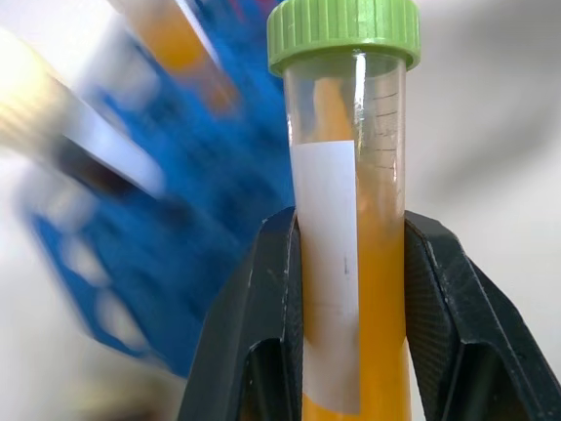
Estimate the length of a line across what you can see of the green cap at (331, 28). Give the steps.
Physical size ≈ 3.2 cm
Endpoints: (267, 32), (417, 25)
Size in the image = √((417 - 267)² + (32 - 25)²) = 150 px
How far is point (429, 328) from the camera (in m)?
0.068
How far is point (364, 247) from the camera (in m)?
0.078
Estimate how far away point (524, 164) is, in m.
0.187
